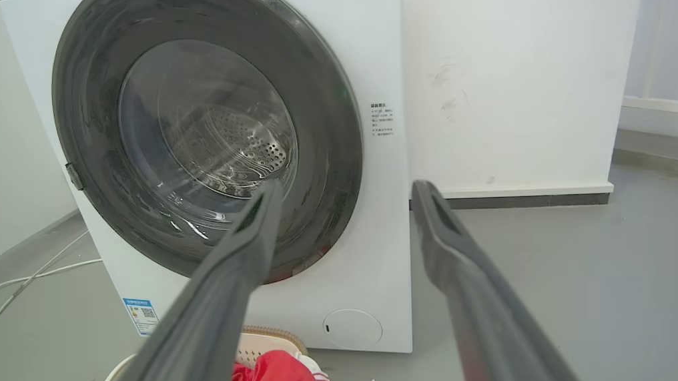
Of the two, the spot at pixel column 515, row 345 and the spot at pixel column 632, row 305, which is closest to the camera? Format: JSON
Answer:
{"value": "spot at pixel column 515, row 345"}
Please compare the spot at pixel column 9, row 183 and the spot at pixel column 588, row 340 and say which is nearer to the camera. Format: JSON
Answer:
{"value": "spot at pixel column 588, row 340"}
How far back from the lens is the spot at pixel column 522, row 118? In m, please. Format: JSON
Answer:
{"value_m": 1.002}
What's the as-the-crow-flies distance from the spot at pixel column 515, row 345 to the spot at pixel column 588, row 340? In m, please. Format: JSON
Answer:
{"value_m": 0.819}
